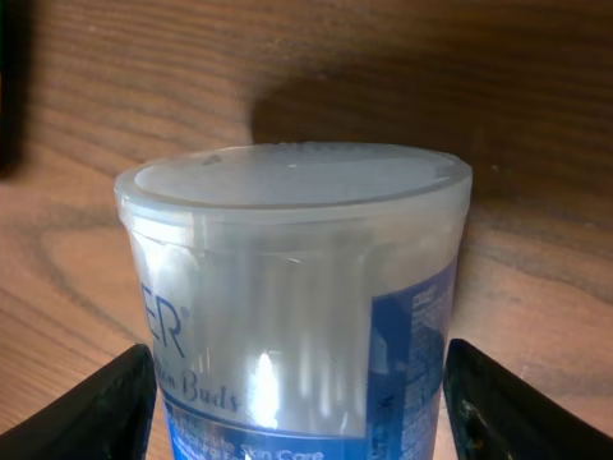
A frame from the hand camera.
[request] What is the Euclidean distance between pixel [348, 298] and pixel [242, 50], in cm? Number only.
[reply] 10.0
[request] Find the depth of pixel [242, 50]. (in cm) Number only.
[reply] 13.5
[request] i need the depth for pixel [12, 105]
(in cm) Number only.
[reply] 17.2
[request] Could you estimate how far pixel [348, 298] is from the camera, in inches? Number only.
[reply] 2.8
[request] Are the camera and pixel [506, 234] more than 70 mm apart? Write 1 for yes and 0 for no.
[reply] 1
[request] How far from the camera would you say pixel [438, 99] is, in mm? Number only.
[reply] 122
